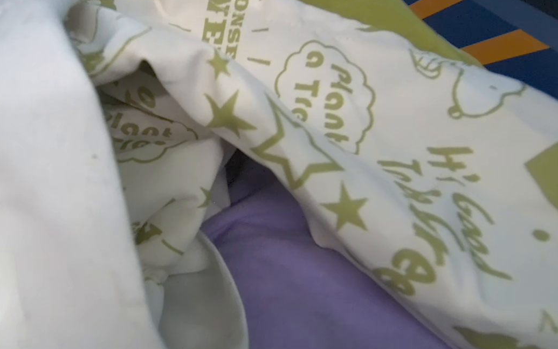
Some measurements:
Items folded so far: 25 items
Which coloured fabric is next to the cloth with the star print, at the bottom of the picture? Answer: A plain purple fabric is next to the star-printed cloth.
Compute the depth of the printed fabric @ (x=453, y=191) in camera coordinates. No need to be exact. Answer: I'd say 13 cm.
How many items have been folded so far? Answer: 25 items have been folded so far.
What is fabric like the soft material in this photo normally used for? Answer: Making clothes or bedding
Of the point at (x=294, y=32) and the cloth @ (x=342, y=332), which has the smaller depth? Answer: The closer one is the cloth @ (x=342, y=332).
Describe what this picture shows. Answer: A close-up of crumpled fabrics, including a white one with green lettering and drawings, lying next to a plain purple one.
